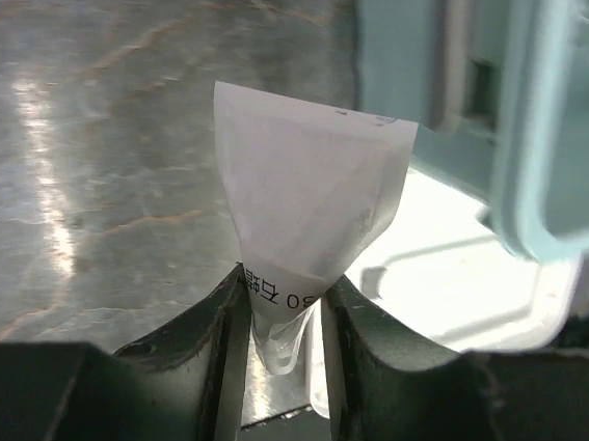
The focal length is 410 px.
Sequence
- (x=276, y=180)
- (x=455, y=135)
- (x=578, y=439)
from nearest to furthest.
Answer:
(x=578, y=439) → (x=276, y=180) → (x=455, y=135)

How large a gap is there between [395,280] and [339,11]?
7.85 inches

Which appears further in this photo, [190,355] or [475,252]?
[475,252]

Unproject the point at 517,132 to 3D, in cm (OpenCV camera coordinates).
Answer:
(7.2, -2.8, 13.1)

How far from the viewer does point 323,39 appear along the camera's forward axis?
0.788ft

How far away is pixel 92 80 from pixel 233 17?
0.262 feet

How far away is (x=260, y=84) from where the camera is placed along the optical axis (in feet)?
0.770

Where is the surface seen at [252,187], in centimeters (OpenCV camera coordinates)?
(-1.0, -0.8, 10.2)

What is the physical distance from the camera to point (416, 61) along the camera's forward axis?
0.188 m

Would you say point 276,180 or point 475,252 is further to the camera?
point 475,252

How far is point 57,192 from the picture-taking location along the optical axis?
0.211m

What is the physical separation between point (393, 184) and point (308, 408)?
29.2 centimetres

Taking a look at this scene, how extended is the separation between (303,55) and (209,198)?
102 mm

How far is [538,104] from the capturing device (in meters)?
0.125

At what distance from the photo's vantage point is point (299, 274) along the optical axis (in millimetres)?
112

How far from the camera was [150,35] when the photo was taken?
0.204m

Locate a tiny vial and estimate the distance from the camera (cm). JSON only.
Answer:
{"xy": [305, 195], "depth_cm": 10.1}

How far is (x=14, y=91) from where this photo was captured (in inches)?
7.43
